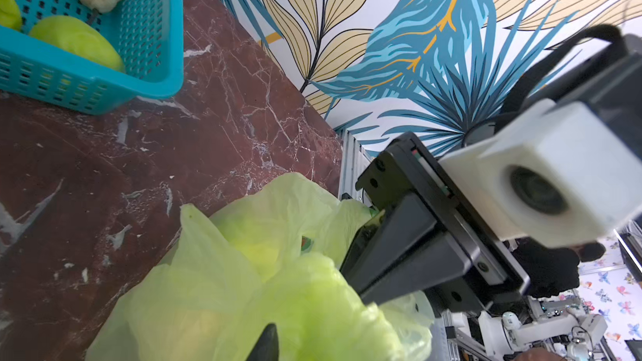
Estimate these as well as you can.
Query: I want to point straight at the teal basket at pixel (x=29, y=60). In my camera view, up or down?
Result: up
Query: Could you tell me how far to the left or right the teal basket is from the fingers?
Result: left by 0.188m
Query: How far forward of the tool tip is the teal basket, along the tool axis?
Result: 0.120m
